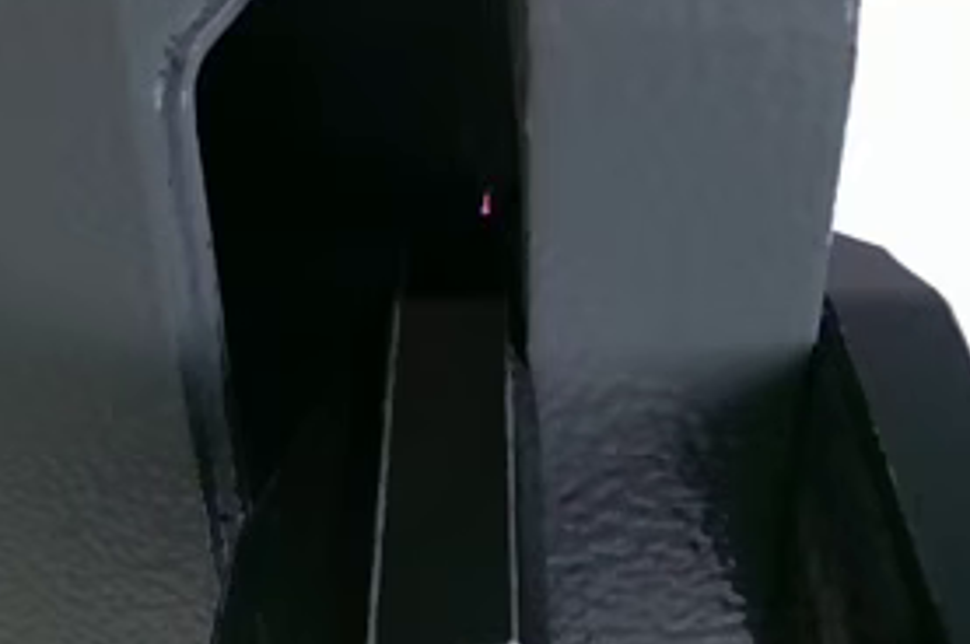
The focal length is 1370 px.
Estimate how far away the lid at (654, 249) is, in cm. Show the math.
Physical size ≈ 1.5 cm
Opposite edges: (526, 257), (827, 239)
Apparent size = √((827 - 526)² + (257 - 239)²) = 302 px
Depth = focal length · physical size / apparent size = 1370 · 1.5 / 302 = 6.8 cm
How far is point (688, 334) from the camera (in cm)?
7.3
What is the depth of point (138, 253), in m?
0.074
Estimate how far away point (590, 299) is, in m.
0.072
